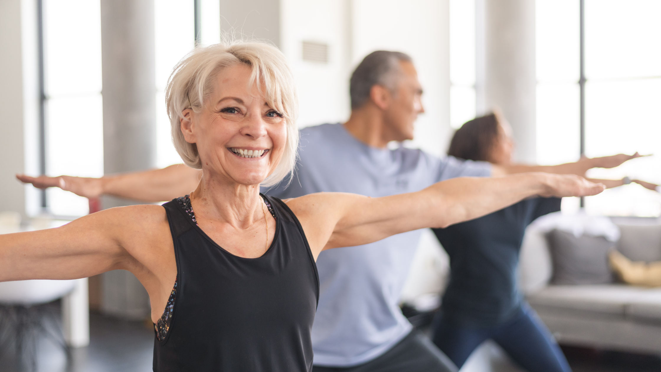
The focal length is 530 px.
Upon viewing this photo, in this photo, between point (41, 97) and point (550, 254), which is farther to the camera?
point (41, 97)

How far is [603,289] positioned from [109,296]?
403 centimetres

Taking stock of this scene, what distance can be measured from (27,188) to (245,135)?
18.2 ft

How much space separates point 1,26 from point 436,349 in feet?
19.1

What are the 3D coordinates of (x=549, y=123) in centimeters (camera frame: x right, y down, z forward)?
(229, -65, 550)

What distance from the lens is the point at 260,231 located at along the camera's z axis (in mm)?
1082

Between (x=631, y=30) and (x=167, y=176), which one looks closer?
(x=167, y=176)

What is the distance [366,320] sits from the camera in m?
1.65

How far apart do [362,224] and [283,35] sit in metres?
2.48

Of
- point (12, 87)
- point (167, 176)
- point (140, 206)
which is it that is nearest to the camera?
point (140, 206)

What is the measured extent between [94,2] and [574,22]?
5012 millimetres

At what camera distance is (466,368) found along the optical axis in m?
3.45

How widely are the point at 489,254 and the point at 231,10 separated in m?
2.42

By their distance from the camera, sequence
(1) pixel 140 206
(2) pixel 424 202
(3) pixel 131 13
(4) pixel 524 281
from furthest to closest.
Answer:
(3) pixel 131 13, (4) pixel 524 281, (2) pixel 424 202, (1) pixel 140 206

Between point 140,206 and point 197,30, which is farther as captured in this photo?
point 197,30

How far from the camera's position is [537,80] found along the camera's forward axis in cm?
552

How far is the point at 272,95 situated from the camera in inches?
40.4

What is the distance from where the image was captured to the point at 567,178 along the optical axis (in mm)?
1364

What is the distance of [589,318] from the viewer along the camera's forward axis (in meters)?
3.54

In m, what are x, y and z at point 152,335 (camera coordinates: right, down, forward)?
(-1.44, 1.20, 4.24)

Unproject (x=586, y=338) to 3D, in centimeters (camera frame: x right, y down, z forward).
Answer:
(171, 102, 351)

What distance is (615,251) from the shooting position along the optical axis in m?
4.02

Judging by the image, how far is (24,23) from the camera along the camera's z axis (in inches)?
215
